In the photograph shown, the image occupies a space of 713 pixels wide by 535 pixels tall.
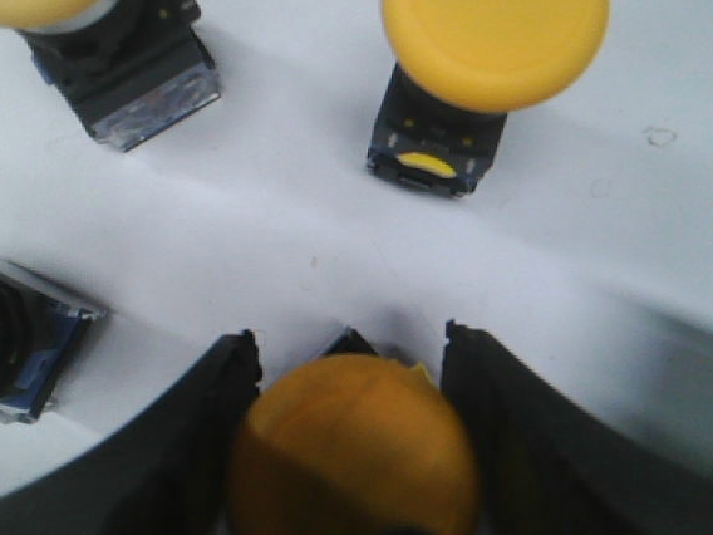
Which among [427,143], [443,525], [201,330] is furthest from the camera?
[201,330]

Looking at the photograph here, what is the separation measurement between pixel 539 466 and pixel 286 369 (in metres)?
0.095

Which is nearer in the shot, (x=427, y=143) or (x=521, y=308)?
(x=427, y=143)

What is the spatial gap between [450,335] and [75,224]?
10.8 centimetres

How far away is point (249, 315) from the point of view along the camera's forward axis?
0.169 meters

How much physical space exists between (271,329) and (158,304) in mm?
32

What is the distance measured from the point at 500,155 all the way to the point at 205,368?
10.9cm

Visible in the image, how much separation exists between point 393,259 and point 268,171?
0.043 metres

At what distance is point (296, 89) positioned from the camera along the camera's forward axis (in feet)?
0.578

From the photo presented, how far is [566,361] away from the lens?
0.170 metres

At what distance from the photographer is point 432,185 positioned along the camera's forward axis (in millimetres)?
163

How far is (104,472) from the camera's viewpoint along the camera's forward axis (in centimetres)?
7.4

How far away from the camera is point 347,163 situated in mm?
174

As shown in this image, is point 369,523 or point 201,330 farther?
point 201,330

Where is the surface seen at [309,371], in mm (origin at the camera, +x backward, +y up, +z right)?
(-102, -17, -8)

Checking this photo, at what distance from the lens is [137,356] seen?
0.167 meters

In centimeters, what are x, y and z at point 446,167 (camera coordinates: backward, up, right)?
(-13.7, 2.2, 2.0)

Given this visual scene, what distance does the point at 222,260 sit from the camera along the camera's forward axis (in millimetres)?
170

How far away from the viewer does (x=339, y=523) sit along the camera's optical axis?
92 mm

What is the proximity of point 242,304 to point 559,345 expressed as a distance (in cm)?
8.7

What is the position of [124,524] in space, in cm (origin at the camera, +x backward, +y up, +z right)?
(-6.5, -2.6, -2.4)

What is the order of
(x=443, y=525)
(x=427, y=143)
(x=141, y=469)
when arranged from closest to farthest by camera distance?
(x=141, y=469), (x=443, y=525), (x=427, y=143)

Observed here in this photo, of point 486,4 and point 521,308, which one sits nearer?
point 486,4
